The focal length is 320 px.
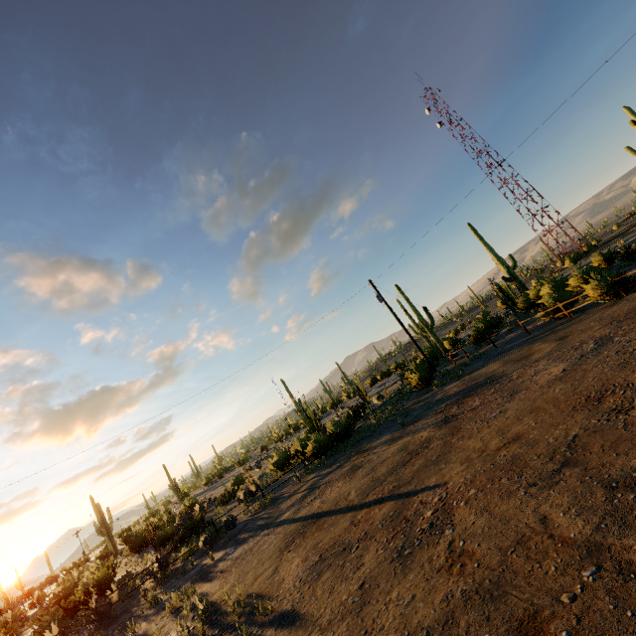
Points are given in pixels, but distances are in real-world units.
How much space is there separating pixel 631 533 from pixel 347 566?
15.6 ft

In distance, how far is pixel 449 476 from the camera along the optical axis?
7.14 meters

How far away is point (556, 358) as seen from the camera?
1073 centimetres

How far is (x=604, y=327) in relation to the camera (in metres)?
10.9

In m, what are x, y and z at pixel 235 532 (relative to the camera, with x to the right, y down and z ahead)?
(-3.91, 10.10, 15.00)

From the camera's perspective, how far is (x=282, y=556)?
29.1 ft

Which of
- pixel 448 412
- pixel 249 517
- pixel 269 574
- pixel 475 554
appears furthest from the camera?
pixel 249 517

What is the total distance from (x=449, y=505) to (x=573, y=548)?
2676mm

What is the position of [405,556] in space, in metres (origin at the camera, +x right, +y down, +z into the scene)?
(1.50, 4.09, 5.44)

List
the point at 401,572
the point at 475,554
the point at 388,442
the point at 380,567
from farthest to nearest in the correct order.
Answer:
the point at 388,442 > the point at 380,567 > the point at 401,572 > the point at 475,554

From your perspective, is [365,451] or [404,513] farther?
[365,451]

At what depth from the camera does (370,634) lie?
14.0ft

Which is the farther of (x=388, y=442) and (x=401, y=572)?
(x=388, y=442)

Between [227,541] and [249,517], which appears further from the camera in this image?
[249,517]

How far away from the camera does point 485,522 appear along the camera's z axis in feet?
16.2

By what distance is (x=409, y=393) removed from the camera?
23.0m

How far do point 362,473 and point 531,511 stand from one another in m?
7.86

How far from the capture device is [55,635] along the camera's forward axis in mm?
13094

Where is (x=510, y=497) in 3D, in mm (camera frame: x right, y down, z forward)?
(3094, 2886, 5117)

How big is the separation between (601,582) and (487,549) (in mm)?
1523

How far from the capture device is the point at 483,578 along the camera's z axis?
13.1 feet

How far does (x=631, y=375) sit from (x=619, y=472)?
3.30m

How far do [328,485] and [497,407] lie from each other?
23.7ft
